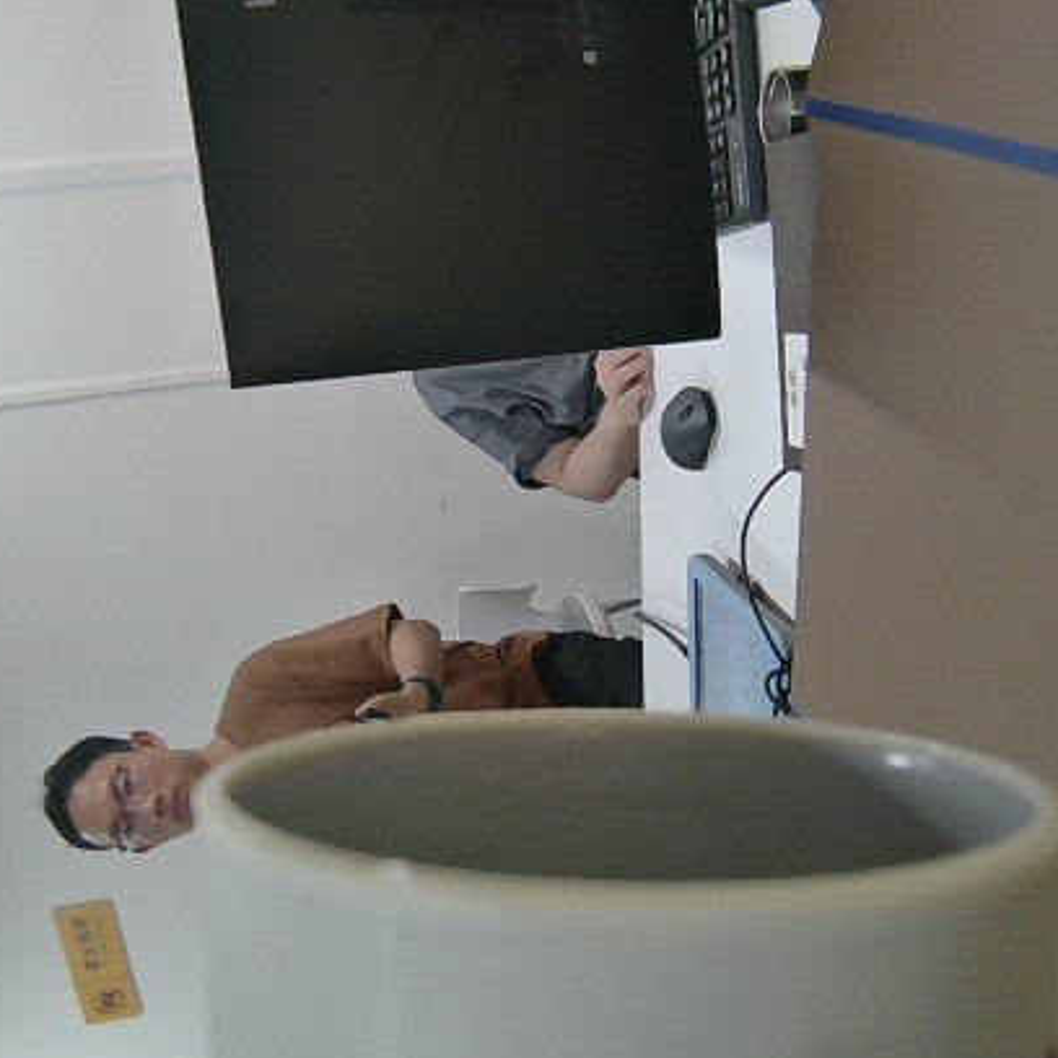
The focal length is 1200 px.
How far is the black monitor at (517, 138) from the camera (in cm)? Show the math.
Physical size ≈ 31.7 cm
Edges: (201, 172), (704, 119)
Size in the image = √((704 − 201)² + (172 − 119)²) = 506 px
Depth = focal length × physical size ÷ size in the image = 1200 × 31.7 ÷ 506 = 75.2 cm
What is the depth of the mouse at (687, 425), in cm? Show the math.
Physical size ≈ 8.4 cm
Edges: (687, 387), (687, 468)
Size in the image = 468 − 387 = 81 px
Depth = focal length × physical size ÷ size in the image = 1200 × 8.4 ÷ 81 = 124.4 cm
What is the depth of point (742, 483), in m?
1.163
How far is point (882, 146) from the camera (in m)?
0.607
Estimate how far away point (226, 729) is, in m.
2.078
